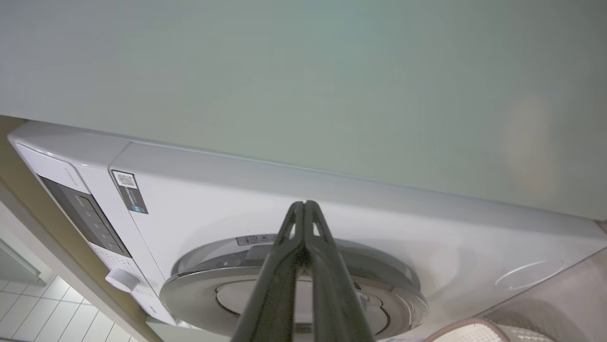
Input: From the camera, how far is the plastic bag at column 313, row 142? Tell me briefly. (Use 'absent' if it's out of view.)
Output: absent
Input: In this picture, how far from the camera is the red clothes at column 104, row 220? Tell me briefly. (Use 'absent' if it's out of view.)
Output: absent
